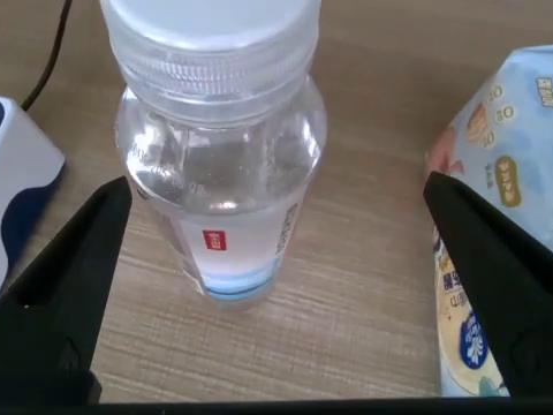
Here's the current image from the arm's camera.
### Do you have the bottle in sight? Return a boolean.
true

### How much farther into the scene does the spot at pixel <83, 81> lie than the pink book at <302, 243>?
pink book not visible

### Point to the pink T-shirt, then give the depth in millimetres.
not in this picture

